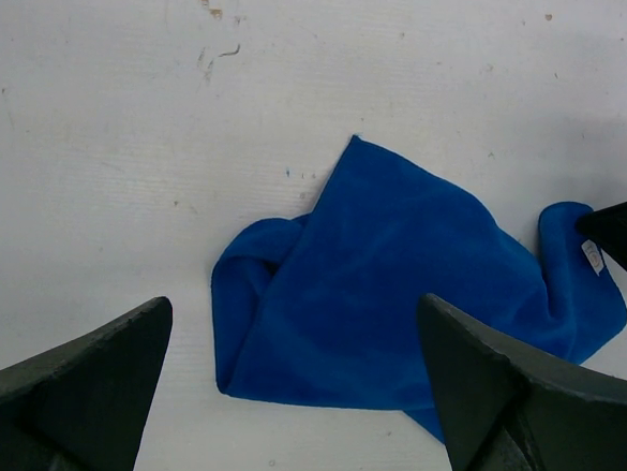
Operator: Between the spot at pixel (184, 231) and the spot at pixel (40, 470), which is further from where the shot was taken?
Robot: spot at pixel (184, 231)
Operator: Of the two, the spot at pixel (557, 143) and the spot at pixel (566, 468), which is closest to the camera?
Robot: spot at pixel (566, 468)
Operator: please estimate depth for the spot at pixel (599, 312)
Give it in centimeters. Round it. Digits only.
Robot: 32
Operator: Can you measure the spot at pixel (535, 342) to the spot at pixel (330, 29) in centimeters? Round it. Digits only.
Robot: 27
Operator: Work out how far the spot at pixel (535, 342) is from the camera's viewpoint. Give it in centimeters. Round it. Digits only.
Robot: 31
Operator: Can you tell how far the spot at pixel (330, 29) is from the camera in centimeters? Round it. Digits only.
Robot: 30
